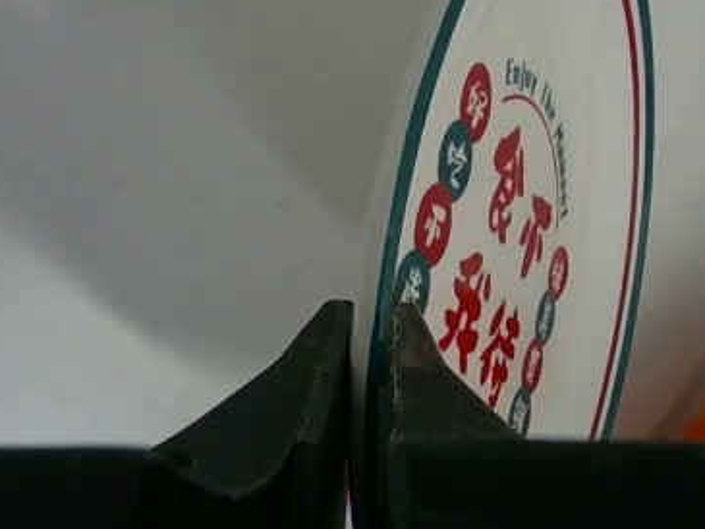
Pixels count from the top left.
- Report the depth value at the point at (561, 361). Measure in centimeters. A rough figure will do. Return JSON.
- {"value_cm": 25}
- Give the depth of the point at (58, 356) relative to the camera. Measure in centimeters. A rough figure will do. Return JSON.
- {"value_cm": 25}
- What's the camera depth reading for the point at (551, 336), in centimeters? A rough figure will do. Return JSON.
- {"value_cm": 24}
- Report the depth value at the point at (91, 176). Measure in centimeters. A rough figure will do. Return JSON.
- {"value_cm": 24}
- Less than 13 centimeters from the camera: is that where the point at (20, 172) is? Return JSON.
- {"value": false}
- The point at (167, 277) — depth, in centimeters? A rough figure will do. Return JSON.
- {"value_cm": 25}
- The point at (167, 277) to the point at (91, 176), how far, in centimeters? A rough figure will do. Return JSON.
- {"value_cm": 4}
